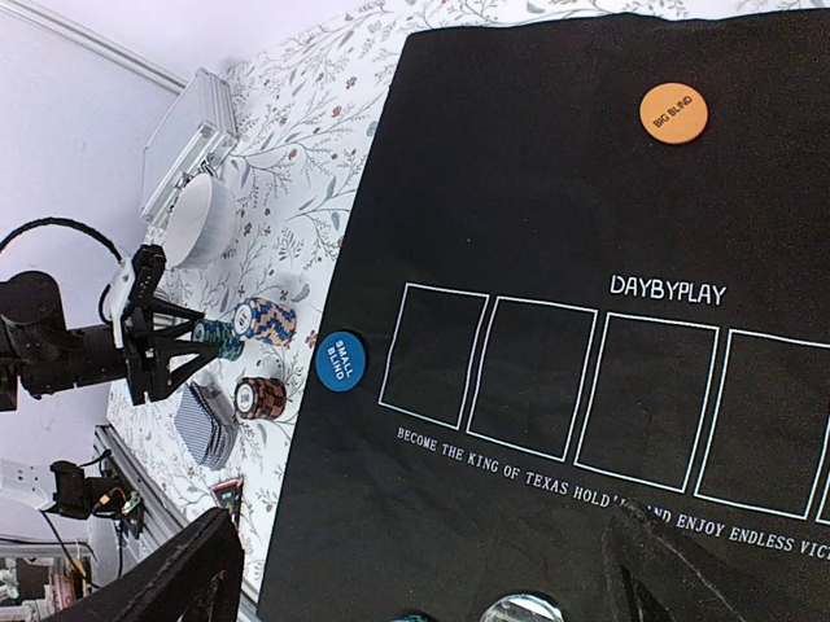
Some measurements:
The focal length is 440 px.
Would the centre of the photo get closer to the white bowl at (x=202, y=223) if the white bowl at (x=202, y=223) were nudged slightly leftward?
no

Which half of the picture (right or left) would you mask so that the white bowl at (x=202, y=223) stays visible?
right

